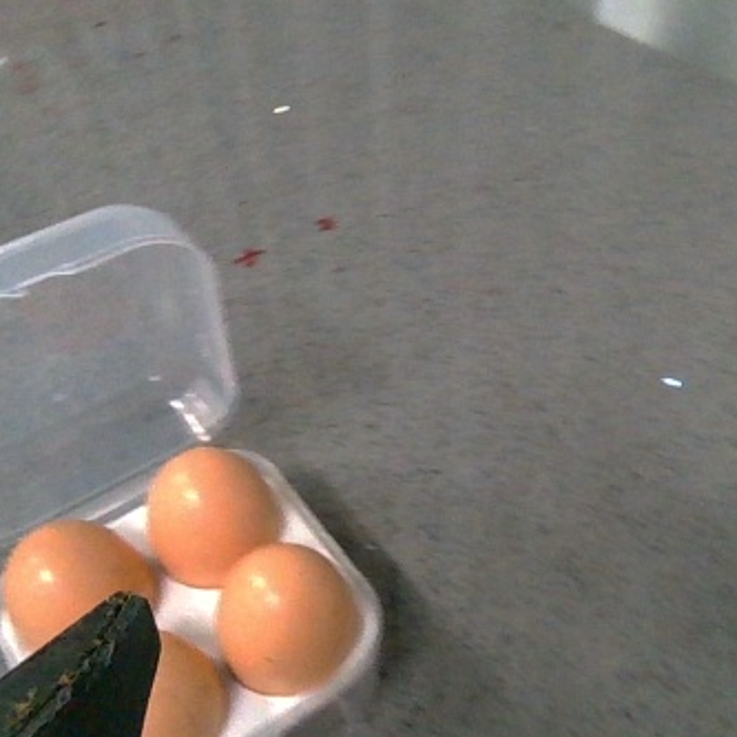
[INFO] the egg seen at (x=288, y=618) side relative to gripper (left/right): Left.
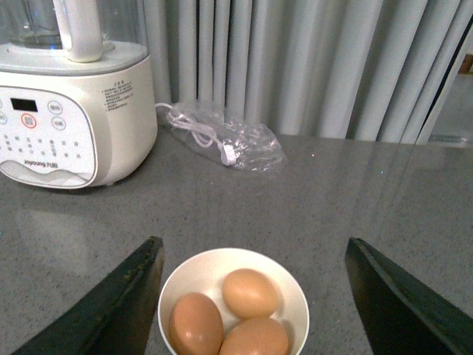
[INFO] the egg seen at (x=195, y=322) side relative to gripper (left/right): Left.
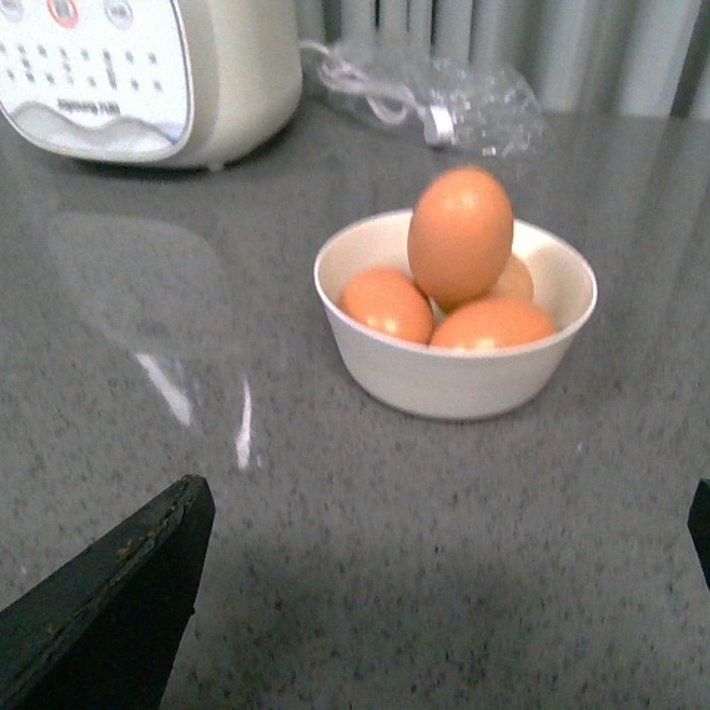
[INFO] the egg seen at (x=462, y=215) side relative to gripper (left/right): Right.
